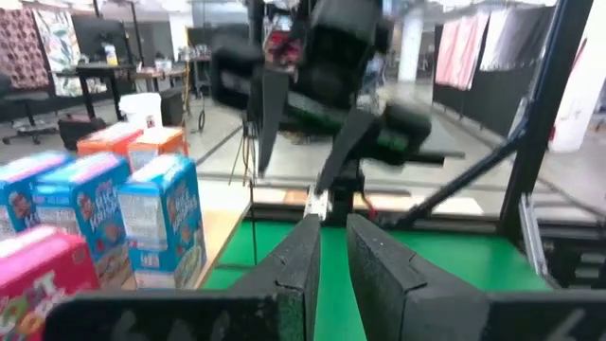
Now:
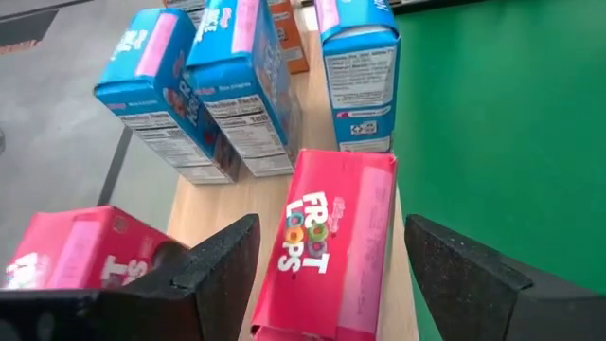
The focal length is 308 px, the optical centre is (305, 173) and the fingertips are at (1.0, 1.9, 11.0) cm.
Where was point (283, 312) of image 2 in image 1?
out of view
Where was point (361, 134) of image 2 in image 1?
[149, 266]
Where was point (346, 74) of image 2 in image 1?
[131, 209]
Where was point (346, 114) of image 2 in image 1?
[135, 244]
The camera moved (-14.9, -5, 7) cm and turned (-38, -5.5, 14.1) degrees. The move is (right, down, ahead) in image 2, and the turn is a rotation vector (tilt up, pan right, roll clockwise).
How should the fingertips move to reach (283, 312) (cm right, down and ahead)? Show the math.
Match in image 1: out of view, so can't triangulate
Depth by eye ≈ 9.3 cm
Right of the camera = (x − centre x) × depth ÷ focal length = (283 − 305) × 9.3 ÷ 308 = -0.7 cm
Down from the camera = (y − centre y) × depth ÷ focal length = (312 − 173) × 9.3 ÷ 308 = 4.2 cm
From the fingertips = (right, down, depth) − fingertips = (-0.7, 4.2, 9.3) − (1.0, 1.9, 11.0) = (-1.7, 2.3, -1.7) cm
Between the fingers? maybe
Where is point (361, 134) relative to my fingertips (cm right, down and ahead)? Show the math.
Match in image 1: (149, 266)
Lens distortion: small
Without the rotation = (149, 266) rotated by (38, 5.5, -14.1) degrees = (187, 88)
Disparity in x = 187 − 361 = -174 px
Pixels from centre = 187 − 305 = -118 px
Depth = (focal length × move right − pixels from centre × move ahead) ÷ disparity = (308 × (-14.9) − (-118) × 7) ÷ (-174) = (-4589.2 − (-826)) ÷ (-174) = -3763.2 ÷ (-174) = 21.6 cm
Right of the camera = (x − centre x) × depth ÷ focal length = (361 − 305) × 21.6 ÷ 308 = 3.9 cm
Down from the camera = (y − centre y) × depth ÷ focal length = (134 − 173) × 21.6 ÷ 308 = -2.7 cm
From the fingertips = (right, down, depth) − fingertips = (3.9, -2.7, 21.6) − (1.0, 1.9, 11.0) = (2.9, -4.6, 10.6) cm
Between the fingers? no
